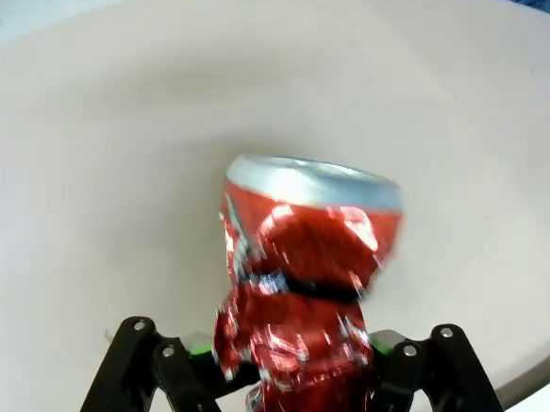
Input: the spot at (405, 356) or the spot at (21, 270) nearer to camera
Output: The spot at (405, 356)
Input: Looking at this photo, what's the depth of the spot at (432, 99)? Use centimetres.
Output: 15.8 cm
Input: What is the distance between the spot at (432, 99) and the spot at (21, 270), measured point to point? Use centimetres.
Output: 23.8 cm
Input: If you stretched a string from the spot at (405, 356) straight to the spot at (492, 301), how long would it be? Use centimetres.
Output: 14.3 cm
